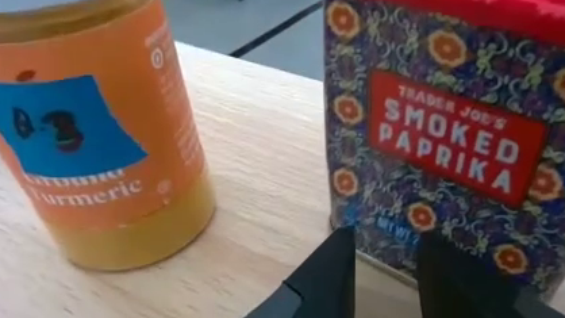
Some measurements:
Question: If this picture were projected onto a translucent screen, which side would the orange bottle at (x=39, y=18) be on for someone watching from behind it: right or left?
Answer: right

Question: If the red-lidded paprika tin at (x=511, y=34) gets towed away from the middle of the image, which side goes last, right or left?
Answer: left

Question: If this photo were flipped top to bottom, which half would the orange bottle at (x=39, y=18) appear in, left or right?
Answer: left

